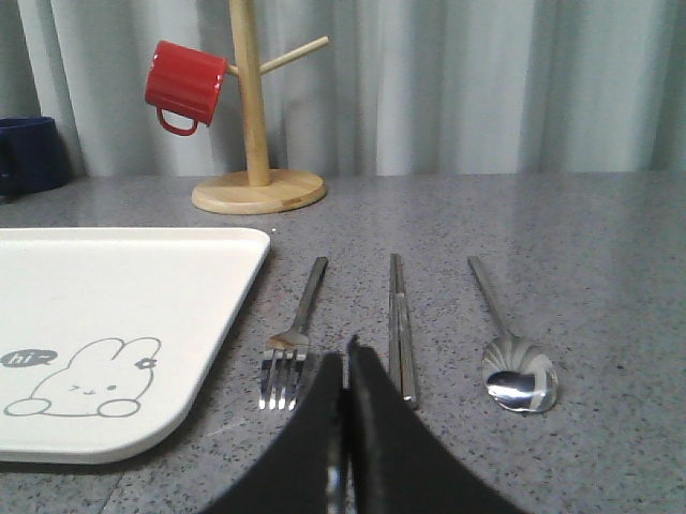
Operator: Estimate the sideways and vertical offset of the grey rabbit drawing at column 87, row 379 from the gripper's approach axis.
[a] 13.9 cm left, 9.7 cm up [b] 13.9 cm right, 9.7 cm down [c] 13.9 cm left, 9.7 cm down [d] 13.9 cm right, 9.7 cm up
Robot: [c] 13.9 cm left, 9.7 cm down
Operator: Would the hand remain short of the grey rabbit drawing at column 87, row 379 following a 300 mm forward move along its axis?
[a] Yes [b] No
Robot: [b] No
